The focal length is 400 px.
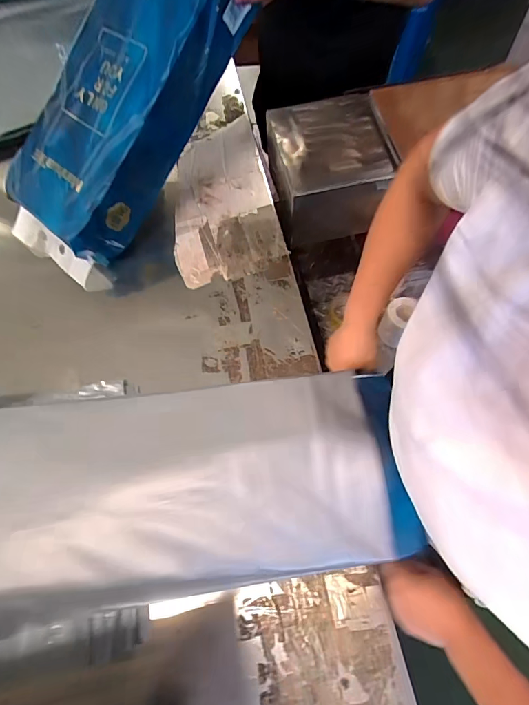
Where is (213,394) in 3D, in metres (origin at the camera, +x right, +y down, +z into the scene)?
(-0.068, 0.056, 0.532)

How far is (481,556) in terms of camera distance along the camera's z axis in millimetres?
266

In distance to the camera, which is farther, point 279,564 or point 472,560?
point 279,564

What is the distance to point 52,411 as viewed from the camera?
521mm

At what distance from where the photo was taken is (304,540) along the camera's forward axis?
0.453 metres

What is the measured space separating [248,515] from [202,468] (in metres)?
0.075

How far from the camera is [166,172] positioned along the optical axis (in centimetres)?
74.2

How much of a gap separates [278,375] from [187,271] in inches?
10.18

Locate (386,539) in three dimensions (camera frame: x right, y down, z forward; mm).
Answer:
(138, 210, 450)

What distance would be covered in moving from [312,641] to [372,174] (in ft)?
2.458

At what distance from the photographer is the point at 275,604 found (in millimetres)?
530

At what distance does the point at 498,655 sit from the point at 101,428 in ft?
1.624

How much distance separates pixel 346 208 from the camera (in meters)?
0.792

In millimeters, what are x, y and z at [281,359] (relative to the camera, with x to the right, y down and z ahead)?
(28, 12, 671)

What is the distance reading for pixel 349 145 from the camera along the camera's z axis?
74.8 centimetres

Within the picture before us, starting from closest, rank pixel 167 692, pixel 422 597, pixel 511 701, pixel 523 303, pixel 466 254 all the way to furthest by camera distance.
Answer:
pixel 523 303, pixel 466 254, pixel 511 701, pixel 422 597, pixel 167 692

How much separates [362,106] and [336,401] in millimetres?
630

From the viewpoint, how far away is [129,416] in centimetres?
52.2

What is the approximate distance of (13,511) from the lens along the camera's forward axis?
1.526ft

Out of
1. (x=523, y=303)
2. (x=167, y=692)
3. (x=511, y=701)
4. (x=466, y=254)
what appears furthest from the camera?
(x=167, y=692)

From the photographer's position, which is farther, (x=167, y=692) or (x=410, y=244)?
(x=167, y=692)

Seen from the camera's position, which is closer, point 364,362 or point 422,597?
point 422,597

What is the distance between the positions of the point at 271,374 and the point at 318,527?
0.266 m
